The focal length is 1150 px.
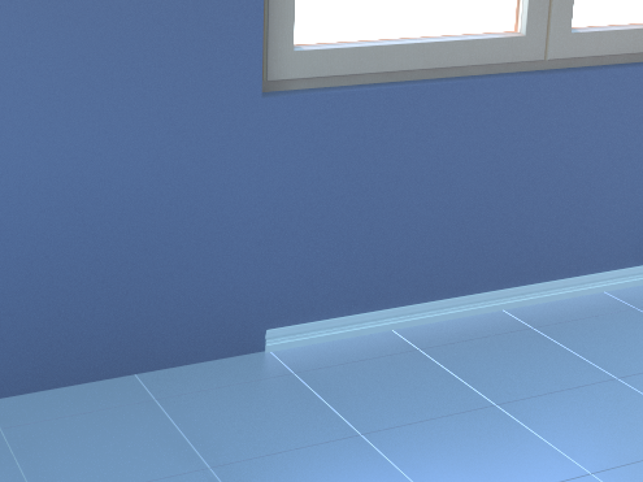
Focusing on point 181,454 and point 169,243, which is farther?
point 169,243

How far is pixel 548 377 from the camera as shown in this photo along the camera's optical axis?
3117 mm

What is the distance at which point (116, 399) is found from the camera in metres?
2.88

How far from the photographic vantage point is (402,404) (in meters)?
2.93

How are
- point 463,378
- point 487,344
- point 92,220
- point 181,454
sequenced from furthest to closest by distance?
point 487,344
point 463,378
point 92,220
point 181,454

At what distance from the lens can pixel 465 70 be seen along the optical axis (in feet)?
10.8

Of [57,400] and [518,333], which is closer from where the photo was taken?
[57,400]

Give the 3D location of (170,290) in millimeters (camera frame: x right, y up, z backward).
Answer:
(-393, -128, -2992)

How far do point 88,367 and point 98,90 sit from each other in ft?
2.37

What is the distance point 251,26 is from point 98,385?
39.2 inches

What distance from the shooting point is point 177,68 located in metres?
2.80

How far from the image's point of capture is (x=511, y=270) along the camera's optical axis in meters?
3.52

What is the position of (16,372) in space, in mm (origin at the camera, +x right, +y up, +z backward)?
(-762, -328, -2855)

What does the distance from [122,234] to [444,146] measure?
3.16 feet

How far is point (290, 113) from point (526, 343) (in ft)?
3.14

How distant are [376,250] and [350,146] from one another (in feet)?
1.07

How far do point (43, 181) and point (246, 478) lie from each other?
0.85 metres

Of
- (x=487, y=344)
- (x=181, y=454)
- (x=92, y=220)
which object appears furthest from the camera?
(x=487, y=344)

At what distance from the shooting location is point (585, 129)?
349cm

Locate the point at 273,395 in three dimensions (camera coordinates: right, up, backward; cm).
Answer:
(-12, -39, -294)

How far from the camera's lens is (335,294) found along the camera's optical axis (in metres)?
3.24

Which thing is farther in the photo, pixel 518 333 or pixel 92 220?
pixel 518 333

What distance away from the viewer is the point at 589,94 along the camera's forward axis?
3.45m
